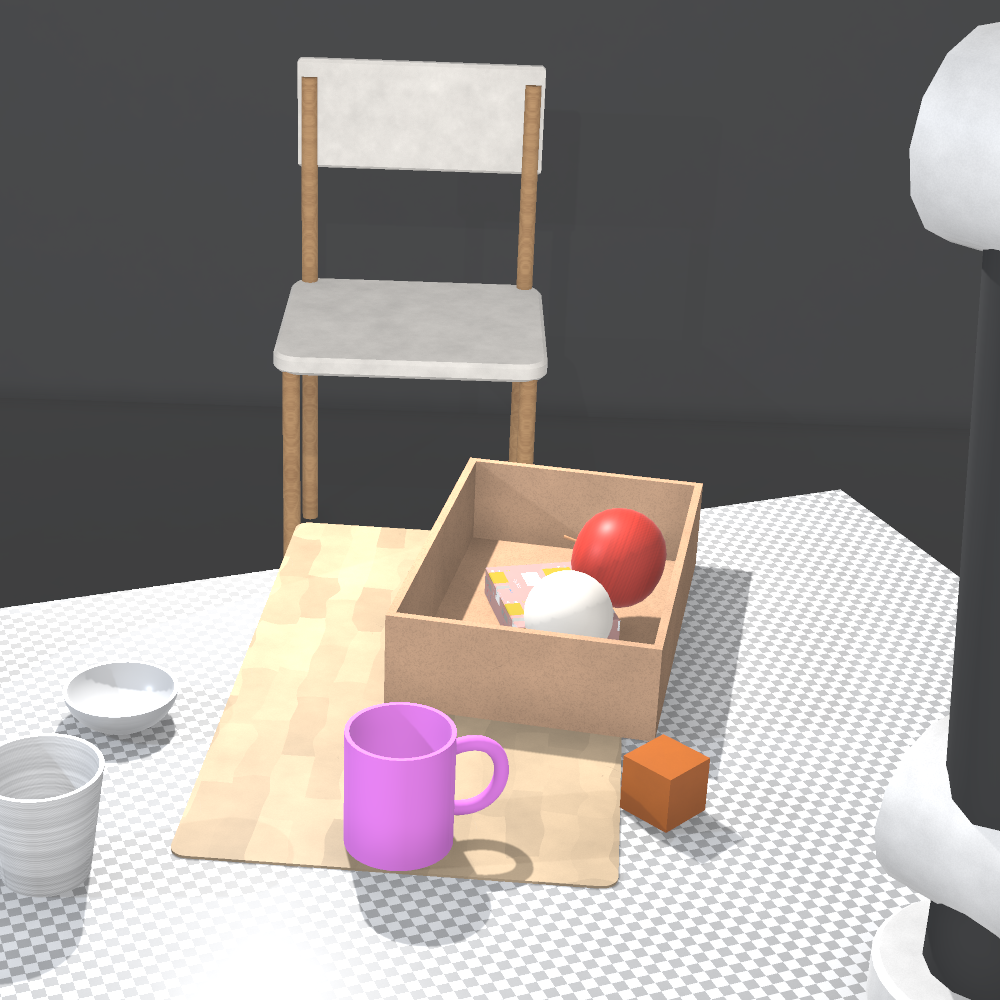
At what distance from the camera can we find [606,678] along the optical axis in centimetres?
137.2

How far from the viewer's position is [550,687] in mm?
1384

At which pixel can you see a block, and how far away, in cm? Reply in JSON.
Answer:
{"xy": [664, 783], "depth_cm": 126.9}

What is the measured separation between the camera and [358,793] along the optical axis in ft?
3.995

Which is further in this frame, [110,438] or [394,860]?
[110,438]

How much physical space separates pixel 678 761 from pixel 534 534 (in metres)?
0.417

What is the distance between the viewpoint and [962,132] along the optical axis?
87.2cm

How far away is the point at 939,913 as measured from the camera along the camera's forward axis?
108.7 centimetres

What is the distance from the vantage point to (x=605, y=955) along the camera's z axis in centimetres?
116.3

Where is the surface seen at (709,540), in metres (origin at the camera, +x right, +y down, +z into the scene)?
(0.185, 0.036, 1.703)

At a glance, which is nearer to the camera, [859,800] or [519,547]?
[859,800]

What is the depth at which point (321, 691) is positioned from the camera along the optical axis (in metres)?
1.432

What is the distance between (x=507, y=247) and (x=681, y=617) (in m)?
2.504

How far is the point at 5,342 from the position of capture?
4036 mm

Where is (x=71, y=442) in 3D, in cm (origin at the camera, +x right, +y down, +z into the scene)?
(-86.2, -11.6, 388.2)

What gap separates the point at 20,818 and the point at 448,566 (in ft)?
1.654

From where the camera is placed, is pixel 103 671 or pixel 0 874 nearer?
pixel 0 874

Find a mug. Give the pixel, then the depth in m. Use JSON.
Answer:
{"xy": [408, 792], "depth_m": 1.206}

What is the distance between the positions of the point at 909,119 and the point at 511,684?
2.752 metres
